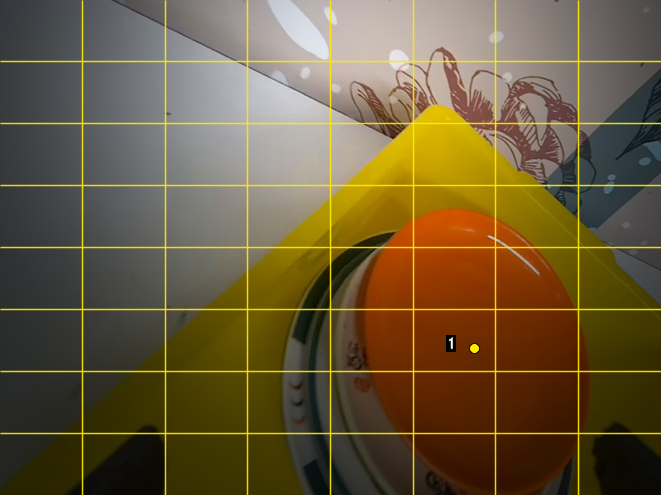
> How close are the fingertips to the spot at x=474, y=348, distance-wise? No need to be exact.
175 mm
